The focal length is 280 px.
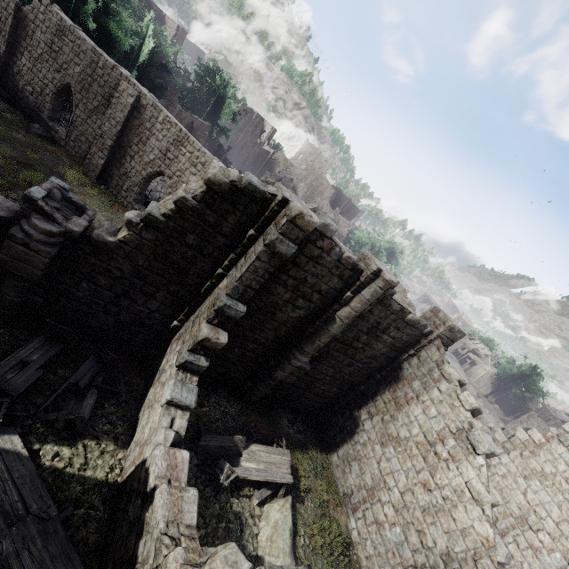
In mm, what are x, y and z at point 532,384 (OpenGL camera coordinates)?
(53853, -21676, -61656)

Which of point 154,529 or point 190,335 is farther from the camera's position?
point 190,335

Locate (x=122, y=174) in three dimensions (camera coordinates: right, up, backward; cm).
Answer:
(-1059, 716, -1856)

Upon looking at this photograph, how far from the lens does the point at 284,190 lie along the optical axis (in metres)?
8.59

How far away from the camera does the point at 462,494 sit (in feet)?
30.6

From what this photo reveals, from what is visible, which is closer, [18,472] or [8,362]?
[18,472]

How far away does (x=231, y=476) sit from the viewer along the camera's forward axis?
883 centimetres

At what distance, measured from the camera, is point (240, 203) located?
8.23 metres

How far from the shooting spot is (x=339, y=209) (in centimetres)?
7475

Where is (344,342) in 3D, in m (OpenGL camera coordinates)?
(2.59, -2.52, -12.30)

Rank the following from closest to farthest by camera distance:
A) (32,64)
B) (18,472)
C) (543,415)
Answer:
(18,472) < (32,64) < (543,415)

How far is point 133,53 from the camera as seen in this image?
30750 millimetres

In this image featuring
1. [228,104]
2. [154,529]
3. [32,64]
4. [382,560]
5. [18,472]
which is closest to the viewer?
[154,529]

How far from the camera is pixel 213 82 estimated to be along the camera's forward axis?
39.3 meters

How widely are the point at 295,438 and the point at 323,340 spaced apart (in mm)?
5609

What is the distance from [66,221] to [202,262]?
368cm

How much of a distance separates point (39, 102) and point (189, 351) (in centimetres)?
2227

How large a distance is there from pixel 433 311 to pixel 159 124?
1841 cm

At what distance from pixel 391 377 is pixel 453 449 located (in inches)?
145

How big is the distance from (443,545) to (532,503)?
5.40m

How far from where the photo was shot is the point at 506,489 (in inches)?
482

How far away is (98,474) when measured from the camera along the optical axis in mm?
7363

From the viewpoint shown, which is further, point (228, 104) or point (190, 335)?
point (228, 104)
